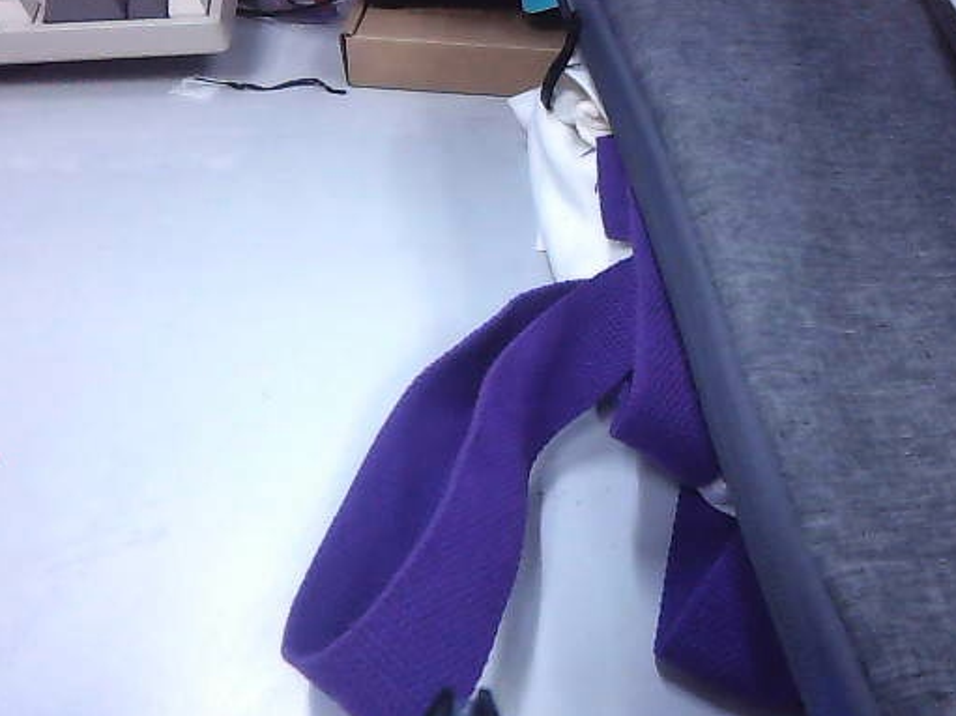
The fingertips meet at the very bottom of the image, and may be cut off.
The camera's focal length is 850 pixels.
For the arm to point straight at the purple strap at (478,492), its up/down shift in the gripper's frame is 5.9 cm down.
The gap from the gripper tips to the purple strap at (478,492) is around 12.4 cm.
